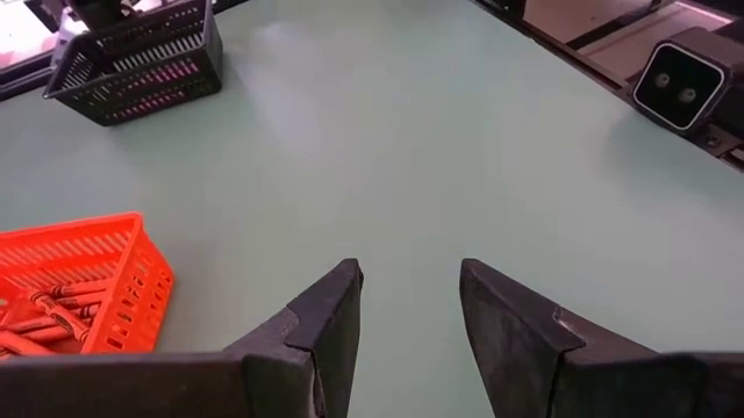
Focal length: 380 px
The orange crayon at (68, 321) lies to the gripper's left.
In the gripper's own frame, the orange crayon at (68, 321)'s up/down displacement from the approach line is nine centimetres down.
